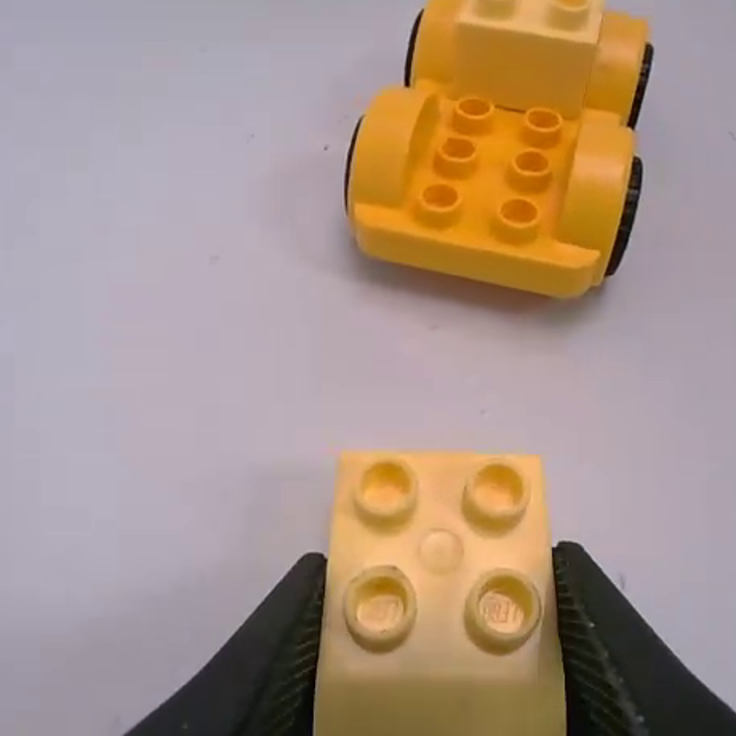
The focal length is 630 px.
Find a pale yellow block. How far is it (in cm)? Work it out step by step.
Location: (528, 23)
Edge pixels: (456, 18), (595, 47)
Size in pixels = √((595 − 456)² + (47 − 18)²) = 142 px
True size ≈ 3.1 cm
Depth = focal length × true size ÷ size in pixels = 630 × 3.1 ÷ 142 = 13.8 cm
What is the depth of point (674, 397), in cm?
13.3
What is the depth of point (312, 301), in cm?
14.3
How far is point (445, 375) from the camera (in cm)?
13.3
